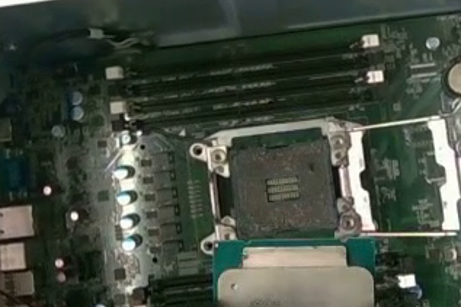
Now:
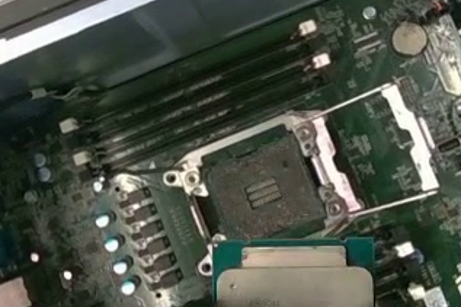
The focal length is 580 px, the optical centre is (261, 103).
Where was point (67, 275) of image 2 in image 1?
[73, 216]
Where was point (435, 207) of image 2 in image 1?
[446, 248]
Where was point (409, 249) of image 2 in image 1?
[411, 282]
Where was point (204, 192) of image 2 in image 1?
[226, 173]
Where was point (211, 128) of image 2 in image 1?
[249, 113]
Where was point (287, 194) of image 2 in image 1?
[305, 196]
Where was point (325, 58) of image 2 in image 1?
[379, 75]
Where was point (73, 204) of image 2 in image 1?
[96, 149]
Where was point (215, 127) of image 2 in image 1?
[254, 113]
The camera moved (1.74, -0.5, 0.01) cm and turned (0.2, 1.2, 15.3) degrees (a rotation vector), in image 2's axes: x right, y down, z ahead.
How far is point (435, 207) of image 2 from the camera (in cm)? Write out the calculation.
Match in image 1: (446, 248)
Lens distortion: small
Corrected for the turn = (446, 248) rotated by (-0.2, -1.2, -15.3) degrees = (465, 197)
Disparity in x = 465 − 435 = 30 px
Pixels from centre = 465 − 261 = 204 px
Depth = (focal length × move right − pixels from centre × move ahead) / disparity = (580 × 1.74 − 204 × 0.01) / 30 = (1009.2 − 2.04) / 30 = 1007.16 / 30 = 33.6 cm
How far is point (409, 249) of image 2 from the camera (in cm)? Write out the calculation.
Match in image 1: (411, 282)
Lens distortion: small
Corrected for the turn = (411, 282) rotated by (-0.2, -1.2, -15.3) degrees = (440, 239)
Disparity in x = 440 − 409 = 31 px
Pixels from centre = 440 − 261 = 179 px
Depth = (focal length × move right − pixels from centre × move ahead) / disparity = (580 × 1.74 − 179 × 0.01) / 31 = (1009.2 − 1.79) / 31 = 1007.41 / 31 = 32.5 cm
